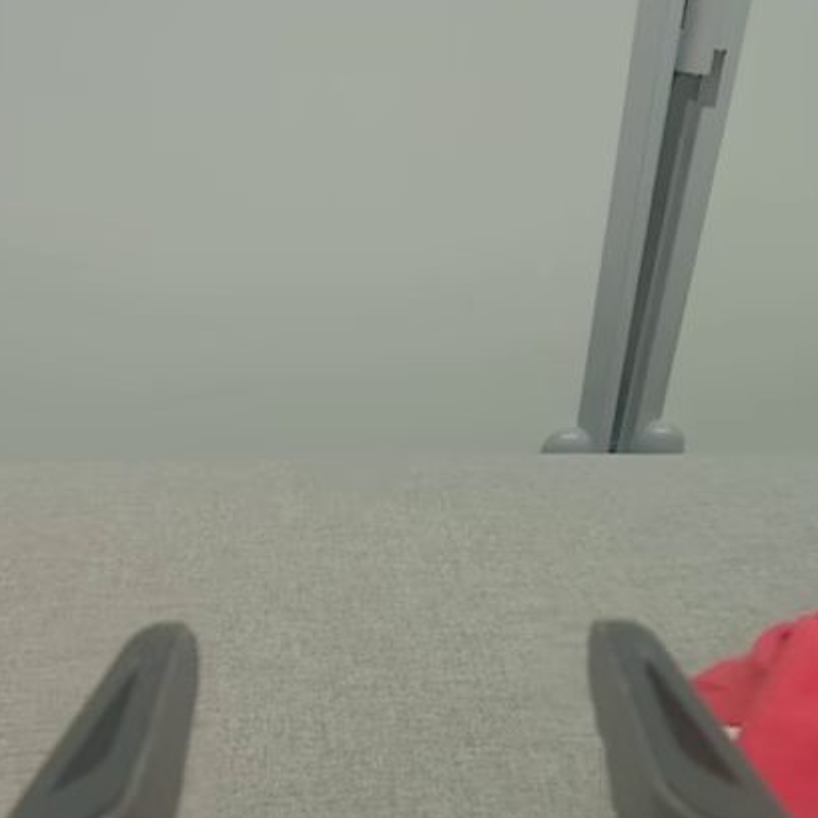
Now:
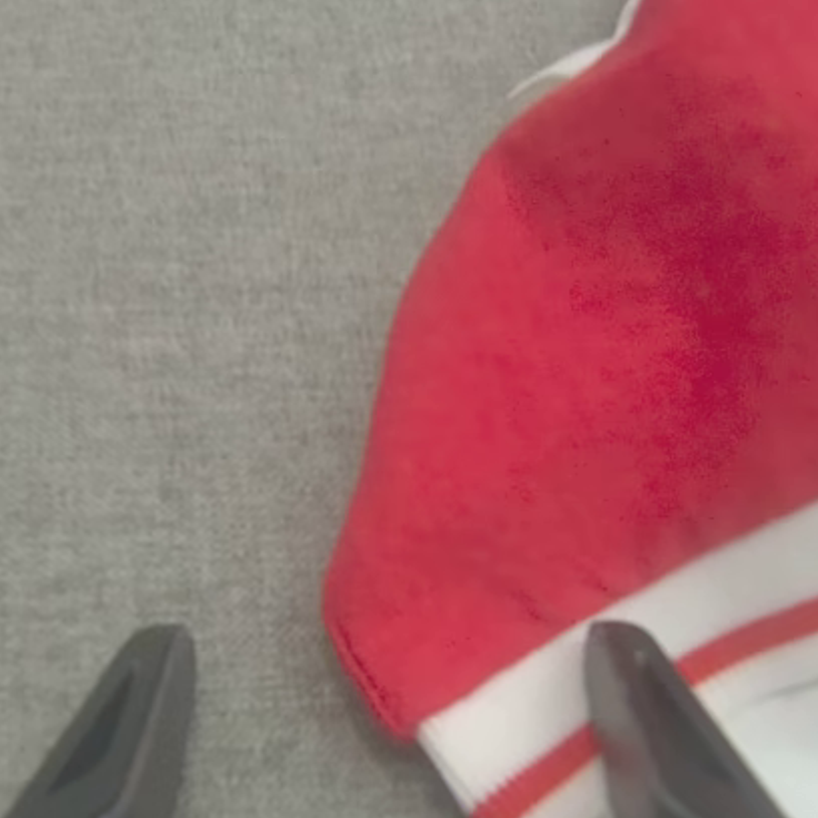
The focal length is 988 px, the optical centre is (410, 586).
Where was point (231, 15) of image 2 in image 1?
[391, 787]
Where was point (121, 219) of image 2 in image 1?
out of view
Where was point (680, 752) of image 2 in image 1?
on the gripper
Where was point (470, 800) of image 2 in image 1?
out of view
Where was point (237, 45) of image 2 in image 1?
out of view
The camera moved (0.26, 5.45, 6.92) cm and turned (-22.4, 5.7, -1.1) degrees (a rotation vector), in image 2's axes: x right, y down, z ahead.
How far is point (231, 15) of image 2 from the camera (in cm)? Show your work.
In image 1: (391, 787)
Lens distortion: too large to triangulate
Depth: about 17.2 cm
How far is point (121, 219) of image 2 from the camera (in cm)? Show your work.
In image 1: out of view, so can't triangulate
Depth: about 14.0 cm
